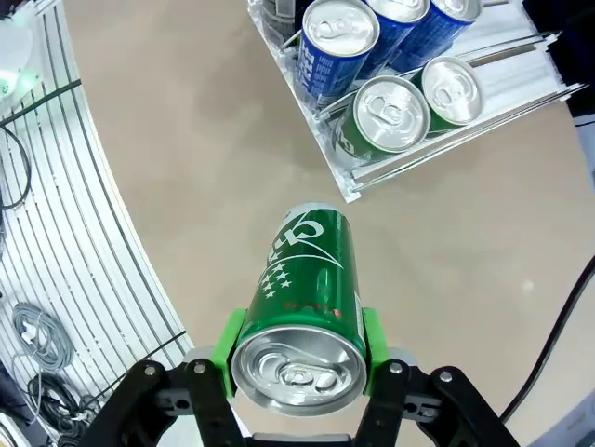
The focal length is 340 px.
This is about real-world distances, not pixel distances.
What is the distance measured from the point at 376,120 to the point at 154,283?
1.378 ft

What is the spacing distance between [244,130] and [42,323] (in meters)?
0.503

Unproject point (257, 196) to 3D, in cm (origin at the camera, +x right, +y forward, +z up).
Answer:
(-4.0, 34.4, 3.6)

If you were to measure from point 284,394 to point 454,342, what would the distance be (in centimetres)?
33.5

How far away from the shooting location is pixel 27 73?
427 mm

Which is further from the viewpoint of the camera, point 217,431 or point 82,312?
point 82,312

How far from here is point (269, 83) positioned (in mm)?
333

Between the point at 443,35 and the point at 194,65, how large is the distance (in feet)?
0.842

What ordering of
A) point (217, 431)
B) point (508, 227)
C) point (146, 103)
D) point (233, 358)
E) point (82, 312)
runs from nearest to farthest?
point (217, 431) < point (233, 358) < point (146, 103) < point (508, 227) < point (82, 312)

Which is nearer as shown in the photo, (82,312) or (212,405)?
(212,405)

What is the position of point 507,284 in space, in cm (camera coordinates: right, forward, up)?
(26.7, 36.3, -6.7)

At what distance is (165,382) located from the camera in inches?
3.78

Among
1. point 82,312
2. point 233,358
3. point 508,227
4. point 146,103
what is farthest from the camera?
point 82,312

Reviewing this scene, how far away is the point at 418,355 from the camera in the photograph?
36.7cm

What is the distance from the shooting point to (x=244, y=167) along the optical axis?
341 mm

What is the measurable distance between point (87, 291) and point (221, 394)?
0.513 meters

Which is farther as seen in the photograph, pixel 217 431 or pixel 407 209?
pixel 407 209

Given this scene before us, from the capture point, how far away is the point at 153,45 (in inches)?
12.74

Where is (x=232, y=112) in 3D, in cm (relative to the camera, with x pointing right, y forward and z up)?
(-6.7, 33.5, 12.5)

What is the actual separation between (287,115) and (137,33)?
216mm

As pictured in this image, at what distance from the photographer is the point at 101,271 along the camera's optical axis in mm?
479

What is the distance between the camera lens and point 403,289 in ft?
1.175

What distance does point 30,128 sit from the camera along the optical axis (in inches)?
17.66
